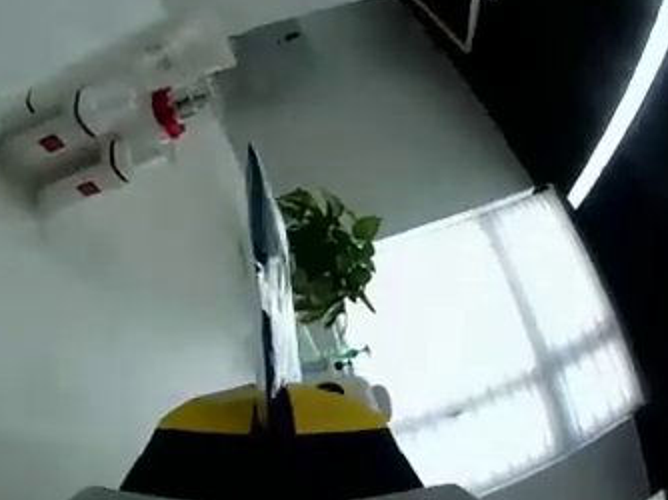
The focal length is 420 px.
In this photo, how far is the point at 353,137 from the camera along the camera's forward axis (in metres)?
2.932

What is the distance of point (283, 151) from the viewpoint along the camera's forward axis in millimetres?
2919

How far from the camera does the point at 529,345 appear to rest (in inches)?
93.03

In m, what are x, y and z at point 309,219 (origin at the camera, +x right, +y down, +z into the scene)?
(-0.067, -0.083, 1.132)

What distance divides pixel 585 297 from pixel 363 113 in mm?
2049

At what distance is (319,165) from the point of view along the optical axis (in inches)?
112.70

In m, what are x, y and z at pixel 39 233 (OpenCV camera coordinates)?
(-0.223, -0.007, 0.266)

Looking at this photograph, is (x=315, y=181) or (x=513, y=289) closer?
(x=513, y=289)

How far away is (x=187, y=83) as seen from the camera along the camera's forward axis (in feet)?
0.913

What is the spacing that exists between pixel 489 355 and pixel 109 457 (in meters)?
2.408

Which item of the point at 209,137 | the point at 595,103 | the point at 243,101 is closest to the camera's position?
the point at 209,137

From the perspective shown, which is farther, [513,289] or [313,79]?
[313,79]

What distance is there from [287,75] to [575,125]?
222.7cm

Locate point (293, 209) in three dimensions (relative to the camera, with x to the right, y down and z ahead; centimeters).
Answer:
(-11.4, -11.4, 117.2)

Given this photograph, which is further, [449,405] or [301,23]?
[301,23]

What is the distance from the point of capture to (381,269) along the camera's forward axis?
2609mm

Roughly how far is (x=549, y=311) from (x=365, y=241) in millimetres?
1813

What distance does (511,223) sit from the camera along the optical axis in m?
2.652

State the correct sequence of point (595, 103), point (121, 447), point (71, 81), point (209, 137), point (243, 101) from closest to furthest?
point (71, 81)
point (121, 447)
point (209, 137)
point (595, 103)
point (243, 101)

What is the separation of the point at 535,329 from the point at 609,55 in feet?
5.434

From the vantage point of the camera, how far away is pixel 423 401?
7.562ft

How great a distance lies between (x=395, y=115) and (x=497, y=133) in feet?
2.580

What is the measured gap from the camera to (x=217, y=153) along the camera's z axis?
113.8cm
